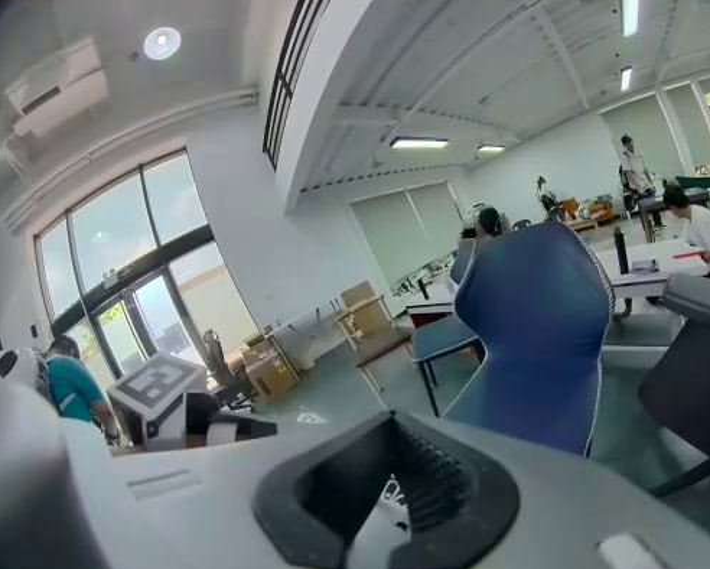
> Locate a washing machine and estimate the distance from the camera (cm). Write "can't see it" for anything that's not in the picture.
can't see it
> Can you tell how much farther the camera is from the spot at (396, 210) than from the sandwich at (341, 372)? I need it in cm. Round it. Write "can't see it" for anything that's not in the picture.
can't see it
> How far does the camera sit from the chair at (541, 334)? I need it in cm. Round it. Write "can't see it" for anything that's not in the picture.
roughly 44 cm
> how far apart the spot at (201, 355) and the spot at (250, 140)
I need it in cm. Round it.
roughly 364 cm
